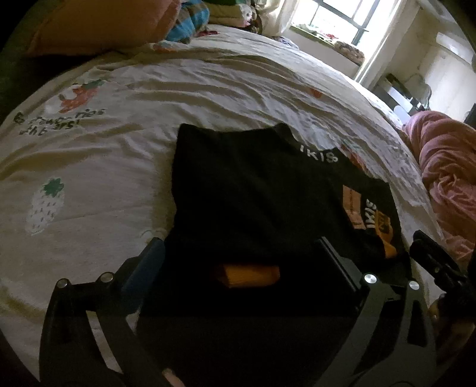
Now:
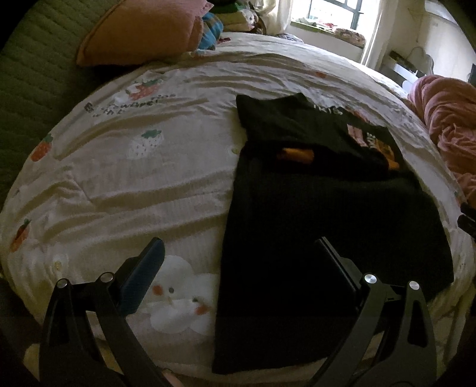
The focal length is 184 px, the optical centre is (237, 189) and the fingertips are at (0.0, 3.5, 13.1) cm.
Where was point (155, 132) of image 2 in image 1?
[57, 186]
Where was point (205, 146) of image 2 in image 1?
[109, 229]
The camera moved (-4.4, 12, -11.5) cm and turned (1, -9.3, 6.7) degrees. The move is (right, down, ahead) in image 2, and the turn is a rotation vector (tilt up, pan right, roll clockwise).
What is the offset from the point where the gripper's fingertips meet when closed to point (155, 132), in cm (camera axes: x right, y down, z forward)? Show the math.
Same point in image 1: (57, 186)
Lens distortion: too large to triangulate
Depth by eye ≈ 28.1 cm
Right of the camera ≈ -14.1 cm
Down from the camera ≈ -9.8 cm
From the fingertips = (right, down, depth) - fingertips = (-14.1, -9.8, 28.1) - (0.0, 3.5, 13.1) = (-14.1, -13.3, 15.0) cm
Would the fingertips close on that exact spot? no
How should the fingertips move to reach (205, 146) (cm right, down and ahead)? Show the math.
Same point in image 1: (109, 229)
Lens distortion: too large to triangulate
Depth by eye ≈ 27.0 cm
Right of the camera ≈ -4.9 cm
Down from the camera ≈ -6.6 cm
From the fingertips = (right, down, depth) - fingertips = (-4.9, -6.6, 27.0) - (0.0, 3.5, 13.1) = (-4.9, -10.1, 13.9) cm
Would the fingertips close on that exact spot? no
